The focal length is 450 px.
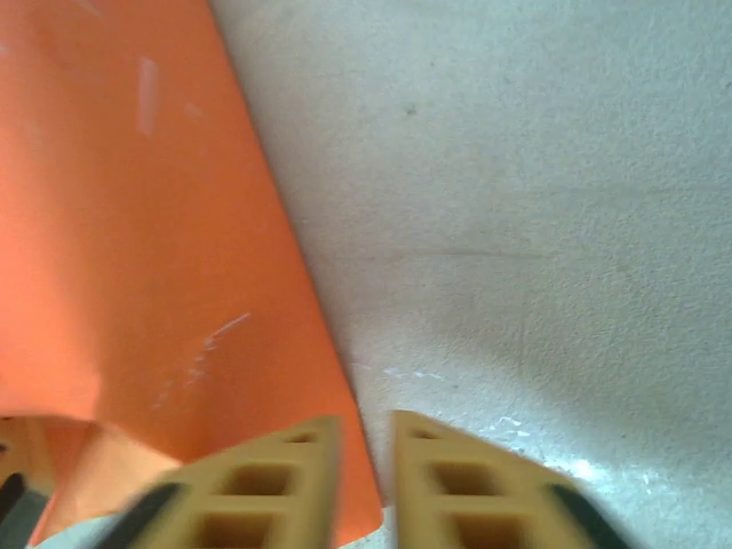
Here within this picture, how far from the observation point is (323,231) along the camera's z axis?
0.415ft

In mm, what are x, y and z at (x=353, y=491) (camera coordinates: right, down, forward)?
(-3, 60, 122)

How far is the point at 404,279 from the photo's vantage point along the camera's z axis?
0.116m

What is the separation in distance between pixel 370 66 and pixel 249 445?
0.297 feet

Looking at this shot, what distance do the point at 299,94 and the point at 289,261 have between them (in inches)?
1.81

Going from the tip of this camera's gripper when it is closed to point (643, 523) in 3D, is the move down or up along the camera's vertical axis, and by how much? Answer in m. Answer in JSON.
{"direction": "down", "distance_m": 0.021}

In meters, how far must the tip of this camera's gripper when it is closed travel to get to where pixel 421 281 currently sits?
0.040

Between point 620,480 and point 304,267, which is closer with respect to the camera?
point 620,480

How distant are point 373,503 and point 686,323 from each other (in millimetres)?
91

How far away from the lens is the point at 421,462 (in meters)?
0.070

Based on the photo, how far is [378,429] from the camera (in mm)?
128

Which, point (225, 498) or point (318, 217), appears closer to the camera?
point (225, 498)

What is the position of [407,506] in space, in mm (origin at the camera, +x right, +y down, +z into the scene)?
(6, 34, 64)

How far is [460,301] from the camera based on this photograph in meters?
0.110

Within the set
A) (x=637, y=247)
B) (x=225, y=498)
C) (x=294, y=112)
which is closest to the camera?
(x=225, y=498)

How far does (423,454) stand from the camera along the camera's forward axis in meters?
0.073

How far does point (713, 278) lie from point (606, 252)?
0.019 metres

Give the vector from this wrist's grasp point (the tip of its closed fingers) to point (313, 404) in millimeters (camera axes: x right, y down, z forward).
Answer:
(-14, 1, 26)

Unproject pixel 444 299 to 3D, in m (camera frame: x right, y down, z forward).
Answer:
(0.020, 0.007, 0.112)

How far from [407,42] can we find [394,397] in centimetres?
9.0

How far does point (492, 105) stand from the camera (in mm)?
99

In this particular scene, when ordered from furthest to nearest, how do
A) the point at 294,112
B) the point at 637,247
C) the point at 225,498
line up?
the point at 294,112
the point at 637,247
the point at 225,498

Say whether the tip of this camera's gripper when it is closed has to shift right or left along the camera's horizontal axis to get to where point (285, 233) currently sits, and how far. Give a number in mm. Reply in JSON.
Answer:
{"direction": "left", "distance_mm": 22}

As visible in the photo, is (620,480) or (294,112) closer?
(620,480)

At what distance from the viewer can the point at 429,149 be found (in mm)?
108

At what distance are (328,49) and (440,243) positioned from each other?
0.058 metres

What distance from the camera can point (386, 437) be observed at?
12.7cm
